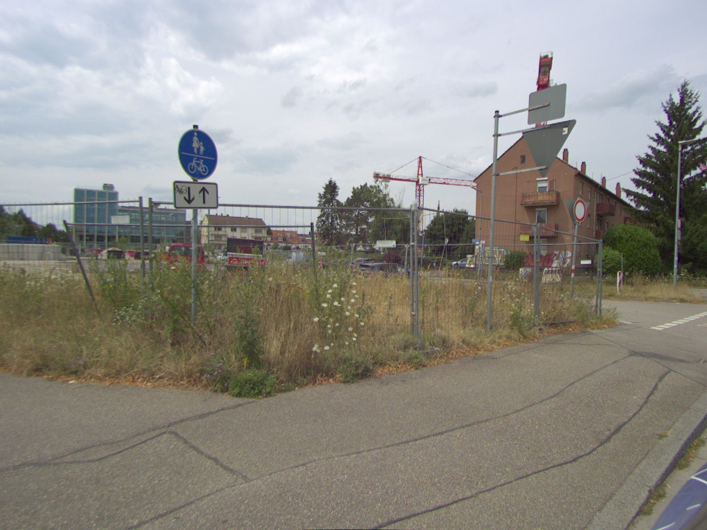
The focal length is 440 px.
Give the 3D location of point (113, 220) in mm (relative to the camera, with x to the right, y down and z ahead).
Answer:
(-3151, -563, 5755)

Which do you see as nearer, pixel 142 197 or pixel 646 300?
pixel 142 197

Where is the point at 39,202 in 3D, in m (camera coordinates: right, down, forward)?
(-4.34, -0.84, 6.04)

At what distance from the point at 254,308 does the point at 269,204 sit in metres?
1.32

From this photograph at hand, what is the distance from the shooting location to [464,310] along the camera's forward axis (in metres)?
7.60

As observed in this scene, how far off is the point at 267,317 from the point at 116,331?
2.15 meters

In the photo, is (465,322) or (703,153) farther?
(703,153)

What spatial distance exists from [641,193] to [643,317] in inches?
1505

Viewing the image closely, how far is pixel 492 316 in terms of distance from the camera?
23.6ft

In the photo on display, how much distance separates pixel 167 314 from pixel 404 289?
242 inches

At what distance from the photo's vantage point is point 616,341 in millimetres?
7462

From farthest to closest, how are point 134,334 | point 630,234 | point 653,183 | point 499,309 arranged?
point 653,183, point 630,234, point 499,309, point 134,334

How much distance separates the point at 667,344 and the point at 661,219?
44.9 meters

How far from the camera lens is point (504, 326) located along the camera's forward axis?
24.3 feet

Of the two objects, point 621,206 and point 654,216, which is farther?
point 621,206

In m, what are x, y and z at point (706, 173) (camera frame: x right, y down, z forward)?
(33.75, -8.38, 41.86)

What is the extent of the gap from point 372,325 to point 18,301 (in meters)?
5.02

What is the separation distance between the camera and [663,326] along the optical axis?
35.2 ft

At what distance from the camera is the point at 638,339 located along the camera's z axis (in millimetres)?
7901

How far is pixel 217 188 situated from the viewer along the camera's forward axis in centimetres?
567

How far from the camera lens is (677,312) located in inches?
573

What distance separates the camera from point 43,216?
6092 mm

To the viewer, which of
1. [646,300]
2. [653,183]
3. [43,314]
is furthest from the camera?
[653,183]
